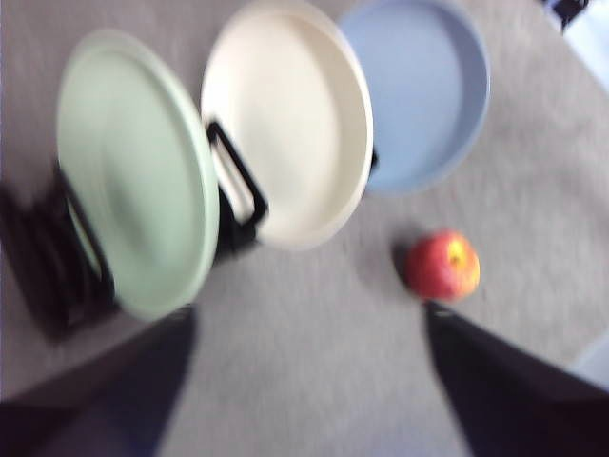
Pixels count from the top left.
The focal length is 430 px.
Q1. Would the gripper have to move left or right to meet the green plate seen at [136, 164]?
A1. left

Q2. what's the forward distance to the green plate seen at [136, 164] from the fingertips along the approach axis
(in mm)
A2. 222 mm

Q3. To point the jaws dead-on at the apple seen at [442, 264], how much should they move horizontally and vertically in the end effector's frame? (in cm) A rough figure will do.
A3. right: 13 cm; down: 12 cm

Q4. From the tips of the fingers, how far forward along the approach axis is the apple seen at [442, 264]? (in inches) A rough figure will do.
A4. 11 in

